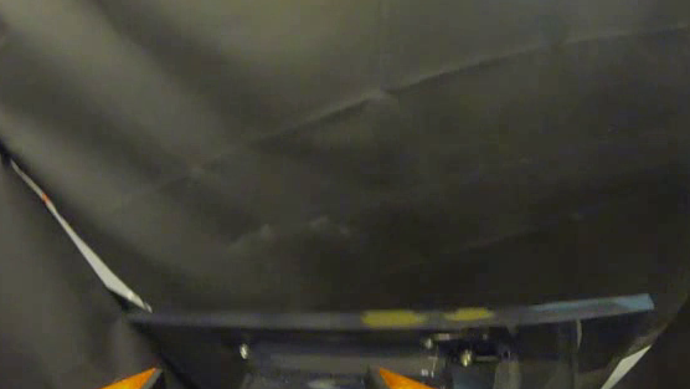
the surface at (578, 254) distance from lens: 0.794 meters.
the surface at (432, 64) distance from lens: 0.607 meters.
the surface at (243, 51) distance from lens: 0.565 meters.
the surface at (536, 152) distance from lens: 0.679 meters.
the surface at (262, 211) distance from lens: 0.688 meters.
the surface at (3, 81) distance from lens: 0.448 meters.
